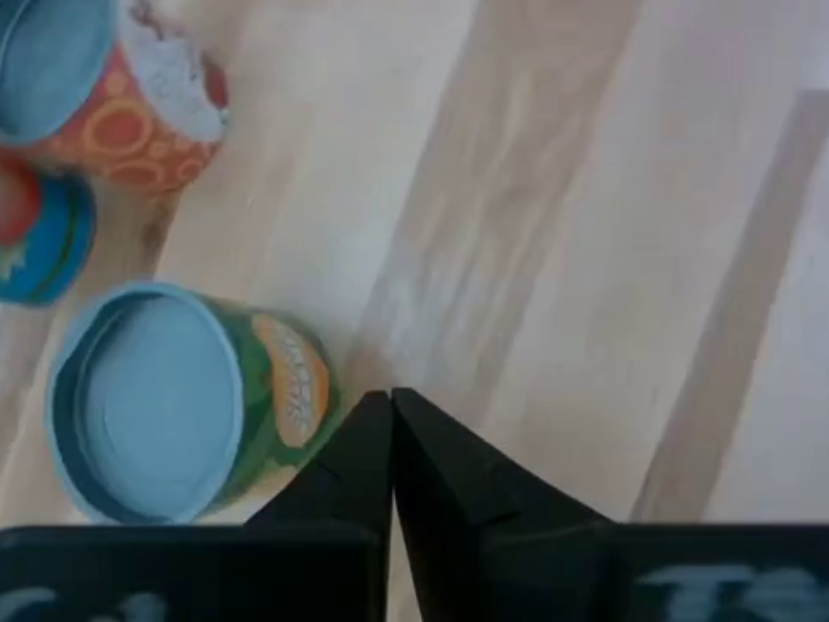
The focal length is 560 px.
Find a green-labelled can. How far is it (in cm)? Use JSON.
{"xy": [194, 403], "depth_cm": 14.8}
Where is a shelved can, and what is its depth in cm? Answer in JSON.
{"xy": [97, 92], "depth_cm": 16.5}
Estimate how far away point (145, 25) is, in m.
0.174
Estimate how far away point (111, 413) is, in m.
0.159
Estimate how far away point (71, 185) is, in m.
0.228
